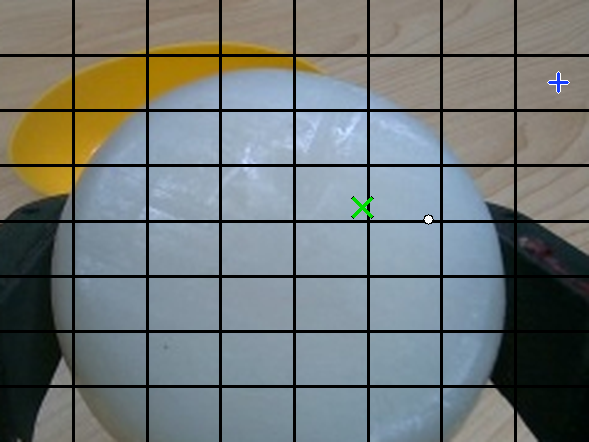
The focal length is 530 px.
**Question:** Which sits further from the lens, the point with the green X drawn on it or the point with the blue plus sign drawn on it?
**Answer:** The point with the blue plus sign drawn on it

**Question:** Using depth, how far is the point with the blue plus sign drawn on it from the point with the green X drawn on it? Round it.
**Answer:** 33 cm

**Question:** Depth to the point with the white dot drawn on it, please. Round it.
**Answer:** 8 cm

